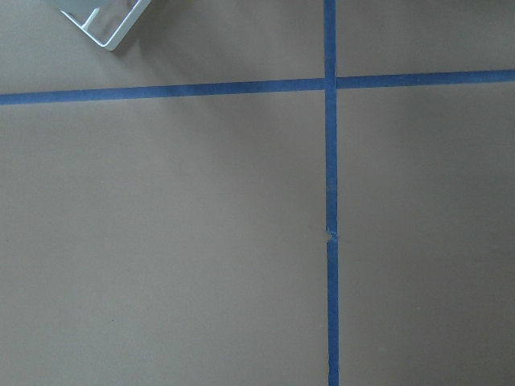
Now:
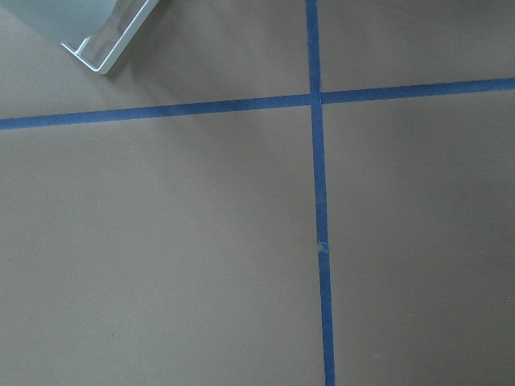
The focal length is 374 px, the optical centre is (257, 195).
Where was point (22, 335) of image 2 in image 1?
[18, 319]
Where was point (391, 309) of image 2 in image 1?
[398, 301]
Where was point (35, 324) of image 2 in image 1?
[32, 308]
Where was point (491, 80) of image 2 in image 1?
[510, 70]
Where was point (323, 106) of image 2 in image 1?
[337, 91]
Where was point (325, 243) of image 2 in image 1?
[334, 232]
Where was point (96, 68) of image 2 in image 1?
[103, 44]
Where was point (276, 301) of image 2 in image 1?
[281, 290]
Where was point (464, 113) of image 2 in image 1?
[481, 103]
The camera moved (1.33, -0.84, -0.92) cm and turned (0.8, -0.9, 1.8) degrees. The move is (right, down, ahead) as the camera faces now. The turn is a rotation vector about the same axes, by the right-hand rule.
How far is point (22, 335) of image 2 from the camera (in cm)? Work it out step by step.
Match in image 1: (18, 319)
Lens distortion: small
Corrected for the turn = (18, 319) rotated by (-0.8, 0.9, -1.8) degrees = (29, 331)
Parallax in x = 29 - 22 = 7 px, too small to triangulate
Depth by eye ≈ 38.7 cm
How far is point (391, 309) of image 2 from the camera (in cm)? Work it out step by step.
Match in image 1: (398, 301)
Lens distortion: small
Corrected for the turn = (398, 301) rotated by (-0.8, 0.9, -1.8) degrees = (409, 303)
Parallax in x = 409 - 391 = 18 px
Pixels from centre = 409 - 257 = 152 px
Depth = (focal length × move right - pixels from centre × move ahead) / parallax = (374 × 1.33 - 152 × (-0.92)) / 18 = (497.42 - (-139.84)) / 18 = 637.26 / 18 = 35.4 cm
